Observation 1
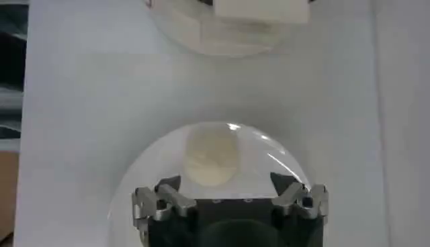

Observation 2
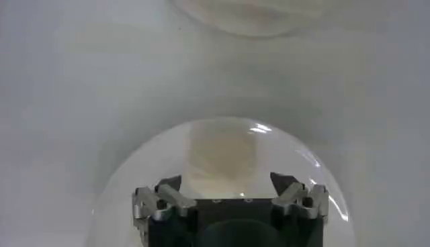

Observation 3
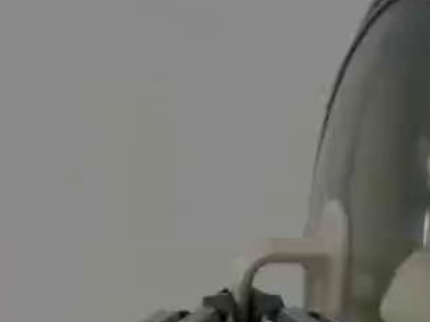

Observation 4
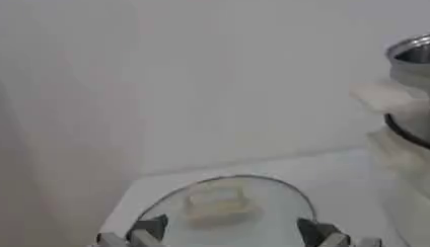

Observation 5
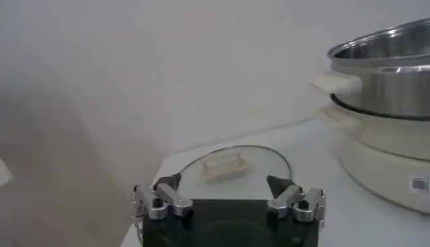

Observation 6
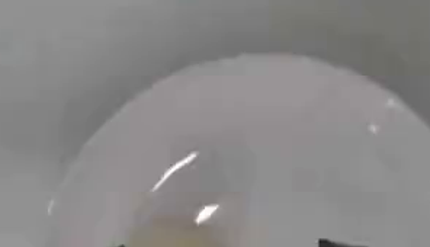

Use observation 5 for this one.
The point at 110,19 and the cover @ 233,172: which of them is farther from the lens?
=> The point at 110,19
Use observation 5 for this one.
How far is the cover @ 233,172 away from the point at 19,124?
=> 72.8 cm
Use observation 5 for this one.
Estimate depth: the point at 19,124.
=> 72.4 cm
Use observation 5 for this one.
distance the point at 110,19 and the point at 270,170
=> 55.9 cm
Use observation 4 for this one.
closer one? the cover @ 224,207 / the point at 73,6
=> The cover @ 224,207
